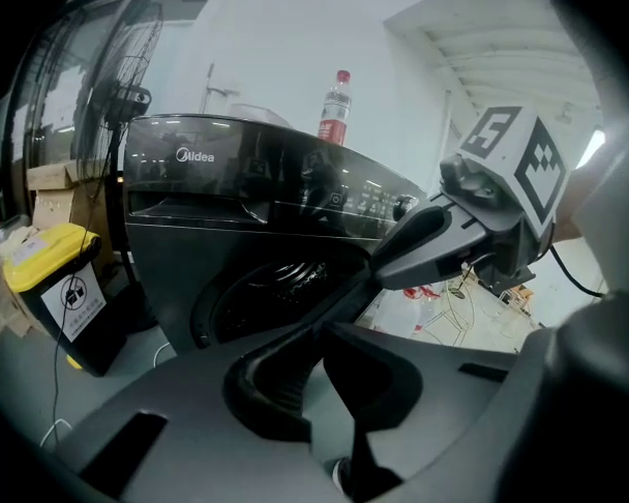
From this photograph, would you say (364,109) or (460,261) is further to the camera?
(364,109)

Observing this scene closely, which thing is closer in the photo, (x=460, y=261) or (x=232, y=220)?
(x=460, y=261)

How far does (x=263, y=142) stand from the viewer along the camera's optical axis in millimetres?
153

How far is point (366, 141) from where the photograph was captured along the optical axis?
36.57 inches

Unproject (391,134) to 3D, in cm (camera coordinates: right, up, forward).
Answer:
(60.0, 91.8, 96.6)

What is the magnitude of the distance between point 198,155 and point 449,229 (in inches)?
10.08

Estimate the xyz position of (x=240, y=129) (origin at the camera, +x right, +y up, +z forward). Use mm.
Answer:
(-84, 136, 139)

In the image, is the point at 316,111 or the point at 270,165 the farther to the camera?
the point at 316,111

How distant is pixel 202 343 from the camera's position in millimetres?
258

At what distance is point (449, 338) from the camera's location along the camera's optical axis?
4.216 ft

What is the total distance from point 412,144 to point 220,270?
1.66m

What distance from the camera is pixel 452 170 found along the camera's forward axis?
0.09 meters

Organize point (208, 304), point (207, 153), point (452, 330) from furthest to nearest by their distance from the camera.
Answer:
1. point (452, 330)
2. point (208, 304)
3. point (207, 153)

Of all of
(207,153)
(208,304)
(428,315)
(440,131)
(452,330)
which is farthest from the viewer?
(452,330)

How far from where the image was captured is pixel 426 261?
102mm

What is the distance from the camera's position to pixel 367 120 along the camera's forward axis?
0.85 m

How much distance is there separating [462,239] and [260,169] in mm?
207

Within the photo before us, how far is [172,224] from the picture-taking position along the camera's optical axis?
0.15 m

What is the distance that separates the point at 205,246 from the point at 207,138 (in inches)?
5.20

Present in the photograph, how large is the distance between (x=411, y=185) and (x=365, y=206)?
0.14 m

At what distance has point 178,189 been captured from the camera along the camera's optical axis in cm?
14.1

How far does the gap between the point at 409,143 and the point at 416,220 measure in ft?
4.89

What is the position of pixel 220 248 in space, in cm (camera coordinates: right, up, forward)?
(-12.4, 0.3, 19.0)
